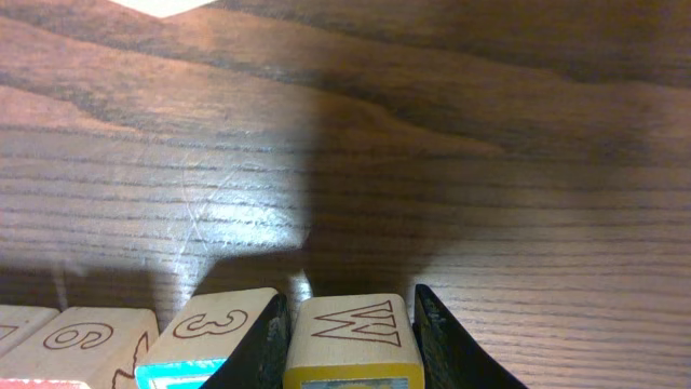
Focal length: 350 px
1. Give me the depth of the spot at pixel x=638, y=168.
Measured from the camera, the spot at pixel x=638, y=168 is 4 inches away.
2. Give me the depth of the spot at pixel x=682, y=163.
Measured from the camera, the spot at pixel x=682, y=163 is 4 inches away.
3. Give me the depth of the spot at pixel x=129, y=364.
Measured from the camera, the spot at pixel x=129, y=364 is 4 inches away.
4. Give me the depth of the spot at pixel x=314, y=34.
Measured from the camera, the spot at pixel x=314, y=34 is 4 inches away.
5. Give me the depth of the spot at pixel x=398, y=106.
Measured from the camera, the spot at pixel x=398, y=106 is 4 inches away.
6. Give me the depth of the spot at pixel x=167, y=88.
Measured from the camera, the spot at pixel x=167, y=88 is 4 inches away.
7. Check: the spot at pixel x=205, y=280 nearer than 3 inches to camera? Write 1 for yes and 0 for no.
0
